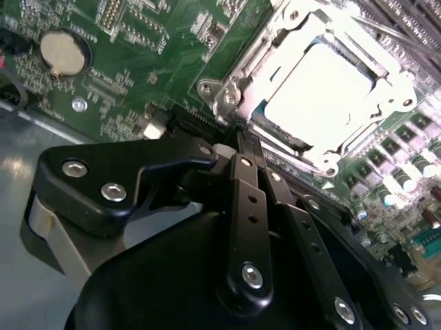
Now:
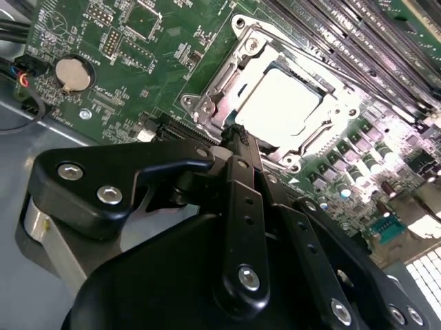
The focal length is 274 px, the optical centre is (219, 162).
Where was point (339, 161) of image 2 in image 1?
[386, 163]
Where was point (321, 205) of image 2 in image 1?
[359, 214]
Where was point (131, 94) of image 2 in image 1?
[136, 80]
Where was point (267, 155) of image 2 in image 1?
[300, 155]
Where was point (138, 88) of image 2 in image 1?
[144, 72]
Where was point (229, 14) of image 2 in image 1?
out of view
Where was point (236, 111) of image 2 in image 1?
[266, 101]
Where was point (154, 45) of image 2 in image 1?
[166, 16]
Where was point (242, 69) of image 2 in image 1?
[277, 46]
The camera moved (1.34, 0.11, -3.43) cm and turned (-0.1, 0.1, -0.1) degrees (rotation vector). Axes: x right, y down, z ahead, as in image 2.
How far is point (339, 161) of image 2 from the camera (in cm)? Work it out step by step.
In image 1: (386, 163)
Lens distortion: small
Without the rotation = (386, 163) rotated by (0.1, -0.1, 0.1) degrees = (385, 163)
Parallax in x = 385 - 339 = 46 px
Pixels from centre = 385 - 219 = 166 px
Depth = (focal length × move right - pixels from centre × move ahead) / parallax = (274 × 1.34 - 166 × (-3.43)) / 46 = (367.16 - (-569.38)) / 46 = 936.54 / 46 = 20.4 cm
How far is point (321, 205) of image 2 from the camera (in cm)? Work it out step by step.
In image 1: (359, 214)
Lens distortion: small
Without the rotation = (359, 214) rotated by (0.1, -0.1, 0.1) degrees = (358, 214)
Parallax in x = 358 - 321 = 37 px
Pixels from centre = 358 - 219 = 139 px
Depth = (focal length × move right - pixels from centre × move ahead) / parallax = (274 × 1.34 - 139 × (-3.43)) / 37 = (367.16 - (-476.77)) / 37 = 843.93 / 37 = 22.8 cm
